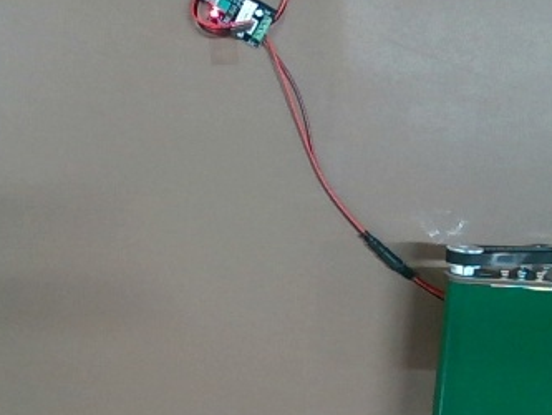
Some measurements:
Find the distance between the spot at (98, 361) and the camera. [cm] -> Approx. 57 centimeters.
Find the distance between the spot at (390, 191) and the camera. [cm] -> Approx. 58 centimeters.
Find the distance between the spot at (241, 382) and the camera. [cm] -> Approx. 59 centimeters.
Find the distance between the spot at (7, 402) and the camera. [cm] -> Approx. 57 centimeters.
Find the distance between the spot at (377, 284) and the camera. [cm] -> Approx. 59 centimeters.
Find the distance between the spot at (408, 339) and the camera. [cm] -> Approx. 60 centimeters.
